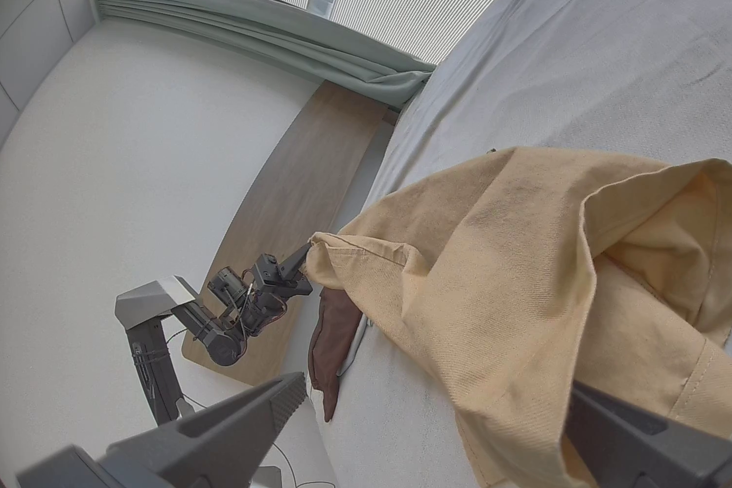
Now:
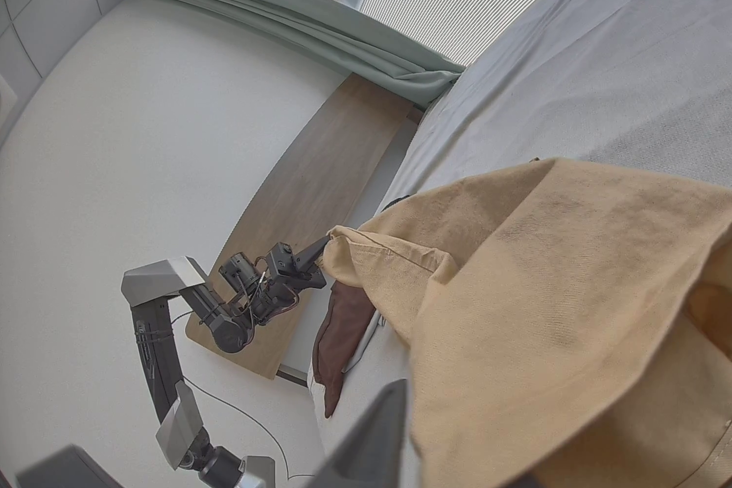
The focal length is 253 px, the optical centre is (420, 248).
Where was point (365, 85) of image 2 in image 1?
[338, 92]
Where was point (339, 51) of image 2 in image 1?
[310, 60]
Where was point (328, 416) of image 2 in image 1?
[327, 420]
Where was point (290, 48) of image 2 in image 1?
[261, 61]
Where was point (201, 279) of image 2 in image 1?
[191, 296]
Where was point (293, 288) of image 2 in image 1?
[280, 297]
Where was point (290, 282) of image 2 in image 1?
[277, 291]
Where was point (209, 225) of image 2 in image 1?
[195, 244]
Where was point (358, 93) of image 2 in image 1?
[332, 100]
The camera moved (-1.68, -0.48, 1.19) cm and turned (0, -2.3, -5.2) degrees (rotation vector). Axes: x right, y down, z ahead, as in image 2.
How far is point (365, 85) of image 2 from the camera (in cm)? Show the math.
In image 1: (338, 92)
Lens distortion: too large to triangulate
Depth ≈ 121.4 cm
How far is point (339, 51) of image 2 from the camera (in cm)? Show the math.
In image 1: (310, 60)
Lens distortion: too large to triangulate
Depth ≈ 104.1 cm
